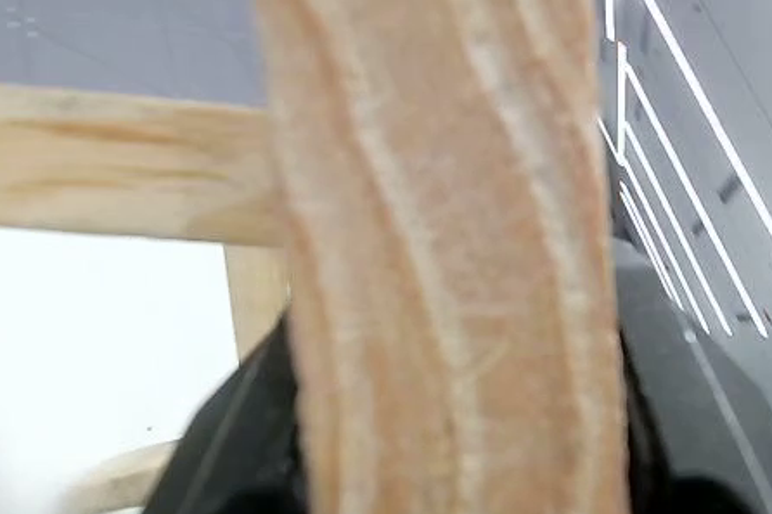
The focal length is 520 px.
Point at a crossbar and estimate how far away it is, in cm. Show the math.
Location: (59, 161)
Endpoints: (70, 231), (81, 92)
Span in the image = sqrt((81 - 70)^2 + (231 - 92)^2) = 139 px
Real span ≈ 2.5 cm
Depth = focal length * real span / span in the image = 520 * 2.5 / 139 = 9.4 cm
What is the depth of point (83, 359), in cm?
32.1
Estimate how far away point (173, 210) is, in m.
0.093
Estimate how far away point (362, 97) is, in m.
0.060
